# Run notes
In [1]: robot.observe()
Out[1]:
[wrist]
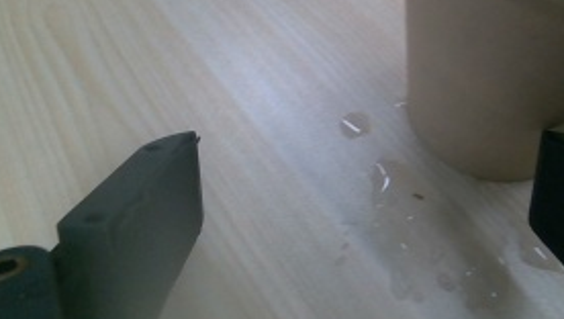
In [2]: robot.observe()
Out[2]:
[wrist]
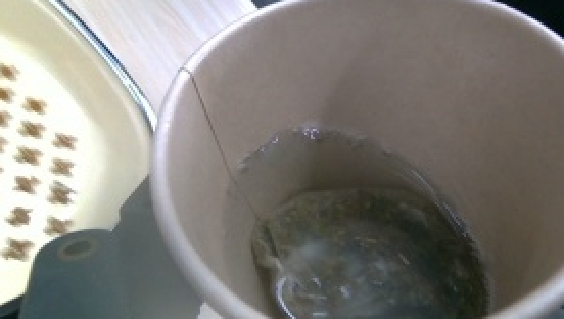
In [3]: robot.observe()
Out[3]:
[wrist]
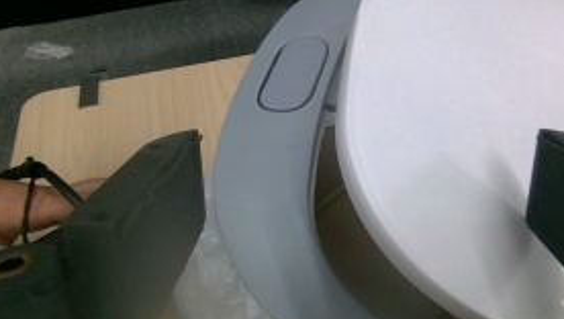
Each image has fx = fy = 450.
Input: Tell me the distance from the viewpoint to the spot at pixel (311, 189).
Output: ~142mm.
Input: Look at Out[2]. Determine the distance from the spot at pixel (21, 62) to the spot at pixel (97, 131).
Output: ~42mm.
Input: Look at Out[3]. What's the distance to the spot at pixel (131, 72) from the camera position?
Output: ~1495mm.
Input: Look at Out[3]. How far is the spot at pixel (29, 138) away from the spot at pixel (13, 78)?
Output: ~1222mm.
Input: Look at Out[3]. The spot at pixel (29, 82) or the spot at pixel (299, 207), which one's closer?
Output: The spot at pixel (299, 207).
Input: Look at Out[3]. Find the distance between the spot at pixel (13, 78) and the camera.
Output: ~1522mm.
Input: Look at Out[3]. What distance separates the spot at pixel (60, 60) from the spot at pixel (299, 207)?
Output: ~1639mm.
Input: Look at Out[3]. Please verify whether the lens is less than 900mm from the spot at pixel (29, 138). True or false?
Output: True.
